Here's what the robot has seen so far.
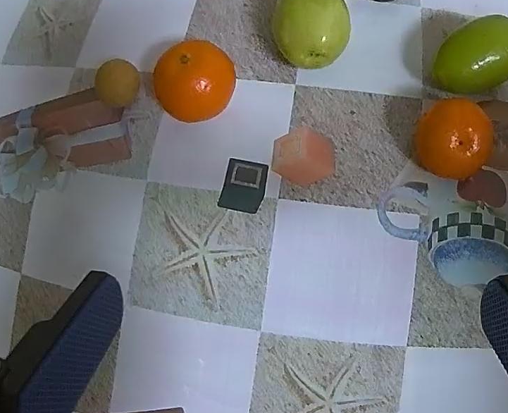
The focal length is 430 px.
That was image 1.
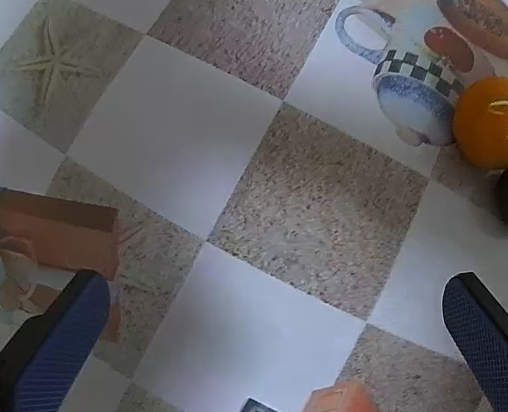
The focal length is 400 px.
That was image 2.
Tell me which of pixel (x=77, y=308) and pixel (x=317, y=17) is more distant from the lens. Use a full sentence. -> In terms of distance to the camera, between pixel (x=77, y=308) and pixel (x=317, y=17) the larger belongs to pixel (x=317, y=17).
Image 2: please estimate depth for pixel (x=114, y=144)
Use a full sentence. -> Pixel (x=114, y=144) sits 14.9cm from the camera.
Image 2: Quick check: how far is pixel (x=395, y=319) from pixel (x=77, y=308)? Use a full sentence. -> Measured in 3D, the distance from pixel (x=395, y=319) to pixel (x=77, y=308) is 11.0cm.
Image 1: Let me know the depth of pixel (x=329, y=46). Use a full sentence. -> The distance between the lens and pixel (x=329, y=46) is 19.1cm.
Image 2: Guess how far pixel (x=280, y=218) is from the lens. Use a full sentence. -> The distance from the camera to pixel (x=280, y=218) is 14.7cm.
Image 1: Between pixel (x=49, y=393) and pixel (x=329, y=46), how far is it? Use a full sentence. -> Taking depth into account, pixel (x=329, y=46) and pixel (x=49, y=393) are 17.9cm apart.
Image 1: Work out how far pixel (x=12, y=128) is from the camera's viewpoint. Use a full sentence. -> Pixel (x=12, y=128) sits 23.3cm from the camera.
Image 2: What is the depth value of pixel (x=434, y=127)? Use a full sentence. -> Seen from the camera, pixel (x=434, y=127) lies at a depth of 15.2cm.
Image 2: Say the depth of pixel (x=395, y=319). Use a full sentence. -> The camera depth at pixel (x=395, y=319) is 14.2cm.
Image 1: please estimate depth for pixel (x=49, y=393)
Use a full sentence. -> The distance between the lens and pixel (x=49, y=393) is 7.7cm.
